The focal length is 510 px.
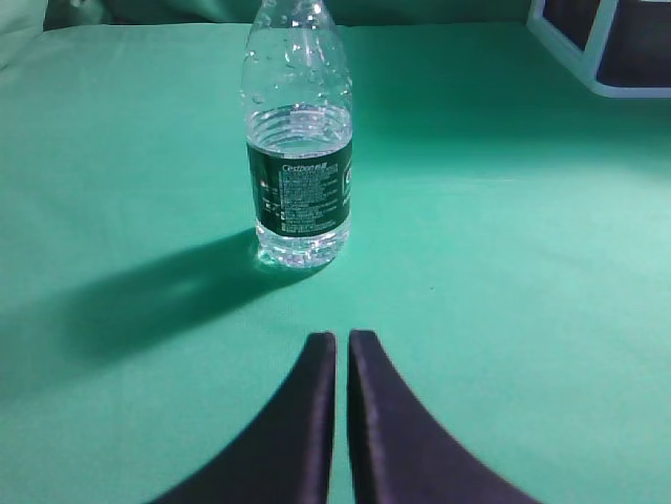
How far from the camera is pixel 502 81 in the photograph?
55.7 centimetres

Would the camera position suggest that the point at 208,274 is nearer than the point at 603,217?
Yes

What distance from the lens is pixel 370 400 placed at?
8.7 centimetres

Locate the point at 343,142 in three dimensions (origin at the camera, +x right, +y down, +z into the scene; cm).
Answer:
(0.4, -4.9, 27.5)

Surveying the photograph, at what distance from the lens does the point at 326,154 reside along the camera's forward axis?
27.0cm

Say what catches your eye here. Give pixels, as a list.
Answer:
- clear water bottle [299, 147]

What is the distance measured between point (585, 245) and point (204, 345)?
253 mm

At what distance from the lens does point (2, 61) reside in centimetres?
56.7

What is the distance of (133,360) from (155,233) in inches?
4.10

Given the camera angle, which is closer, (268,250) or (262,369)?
(262,369)

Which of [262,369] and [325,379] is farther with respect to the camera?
[262,369]

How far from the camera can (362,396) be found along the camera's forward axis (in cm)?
8.9

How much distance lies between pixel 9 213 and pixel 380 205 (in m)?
0.262

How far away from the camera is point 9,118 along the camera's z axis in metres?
0.473

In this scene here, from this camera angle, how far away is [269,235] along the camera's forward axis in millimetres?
307

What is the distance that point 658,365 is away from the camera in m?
0.273

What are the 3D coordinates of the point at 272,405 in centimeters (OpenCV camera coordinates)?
(-1.1, 2.8, 8.6)

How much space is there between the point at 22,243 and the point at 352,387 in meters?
0.323
